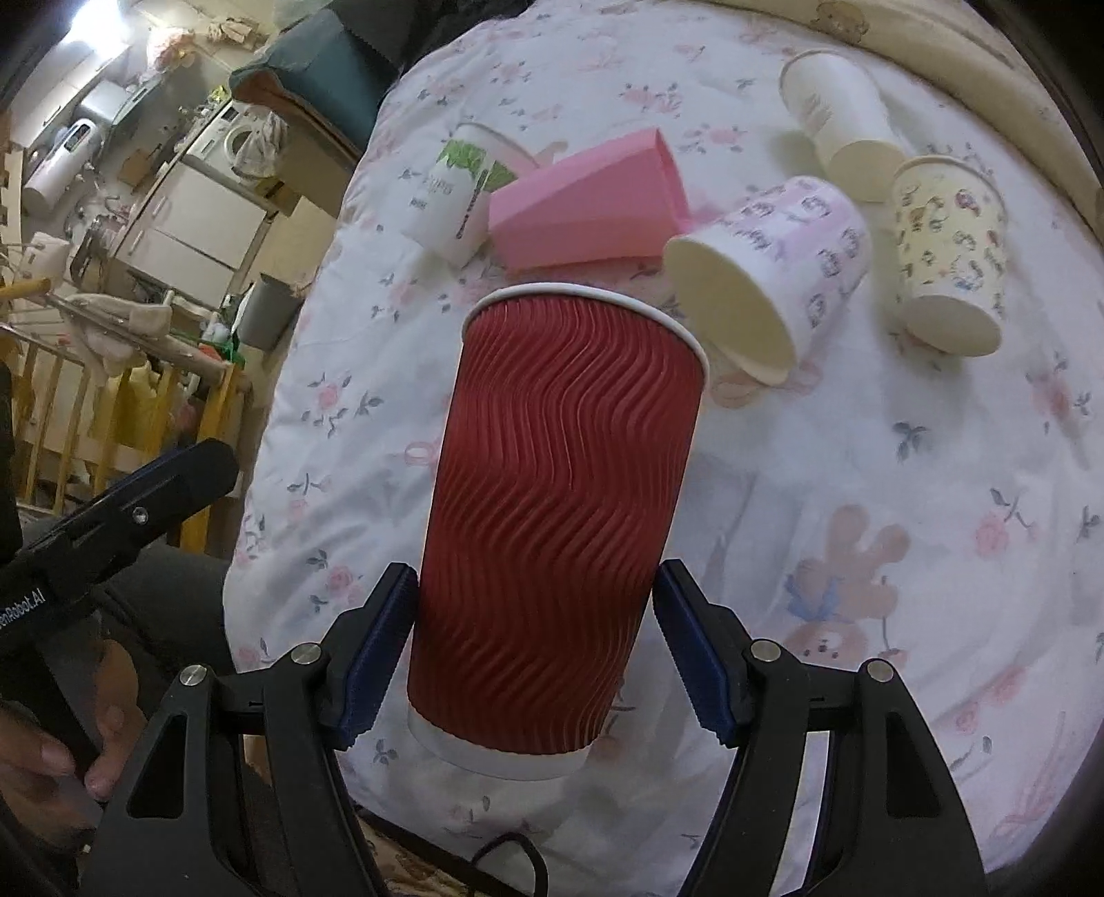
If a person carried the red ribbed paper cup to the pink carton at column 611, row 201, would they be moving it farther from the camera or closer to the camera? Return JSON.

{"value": "farther"}

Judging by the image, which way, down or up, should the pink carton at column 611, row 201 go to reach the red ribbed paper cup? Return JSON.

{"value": "down"}

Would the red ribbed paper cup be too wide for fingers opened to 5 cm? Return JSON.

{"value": true}

